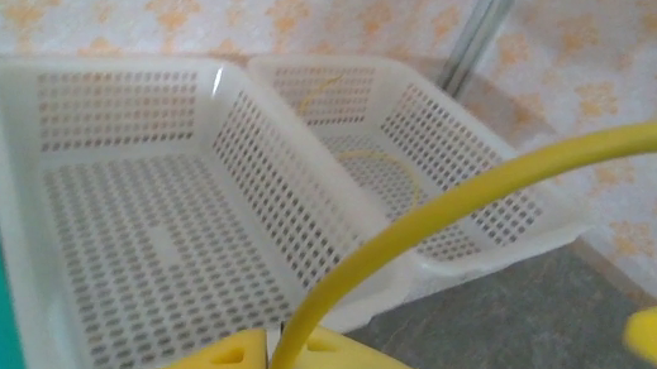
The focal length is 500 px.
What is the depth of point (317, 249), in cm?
44.2
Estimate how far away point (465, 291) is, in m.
0.529
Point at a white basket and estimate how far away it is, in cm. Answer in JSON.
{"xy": [174, 212], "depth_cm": 49.5}
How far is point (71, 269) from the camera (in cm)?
41.2
